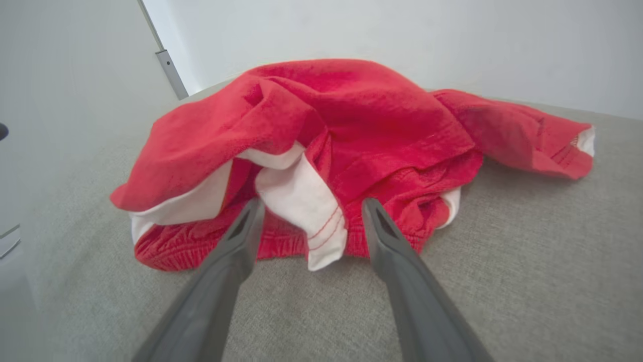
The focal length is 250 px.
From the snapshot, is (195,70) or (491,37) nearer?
(491,37)

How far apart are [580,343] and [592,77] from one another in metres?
0.452

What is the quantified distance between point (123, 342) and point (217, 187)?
0.106m

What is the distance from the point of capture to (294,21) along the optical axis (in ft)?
1.897

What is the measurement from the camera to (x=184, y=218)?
0.134 meters

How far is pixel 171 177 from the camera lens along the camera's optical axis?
0.383ft

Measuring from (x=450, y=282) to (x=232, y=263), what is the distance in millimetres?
102

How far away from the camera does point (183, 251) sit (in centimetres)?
15.2

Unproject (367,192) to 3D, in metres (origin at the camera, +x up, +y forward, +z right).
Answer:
(0.004, 0.150, 0.028)

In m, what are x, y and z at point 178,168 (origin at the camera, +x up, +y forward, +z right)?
(0.015, 0.115, -0.068)

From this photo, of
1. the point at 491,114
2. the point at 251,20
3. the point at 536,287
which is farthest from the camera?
the point at 251,20

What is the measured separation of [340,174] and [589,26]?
451 mm

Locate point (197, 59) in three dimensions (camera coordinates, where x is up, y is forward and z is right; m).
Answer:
(0.513, 0.883, -0.457)

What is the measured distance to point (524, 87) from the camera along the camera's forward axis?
0.397 meters

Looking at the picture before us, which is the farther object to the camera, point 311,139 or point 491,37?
point 491,37

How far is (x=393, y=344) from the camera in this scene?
4.19 inches

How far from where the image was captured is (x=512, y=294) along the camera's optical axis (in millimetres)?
110

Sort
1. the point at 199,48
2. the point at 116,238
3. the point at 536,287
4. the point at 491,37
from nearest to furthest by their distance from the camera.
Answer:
the point at 536,287 < the point at 116,238 < the point at 491,37 < the point at 199,48

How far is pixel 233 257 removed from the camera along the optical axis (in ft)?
0.267

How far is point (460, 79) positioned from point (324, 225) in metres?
0.475

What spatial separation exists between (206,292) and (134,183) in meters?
0.089

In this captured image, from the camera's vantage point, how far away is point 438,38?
43.1 centimetres

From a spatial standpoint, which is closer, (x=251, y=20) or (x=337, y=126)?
(x=337, y=126)
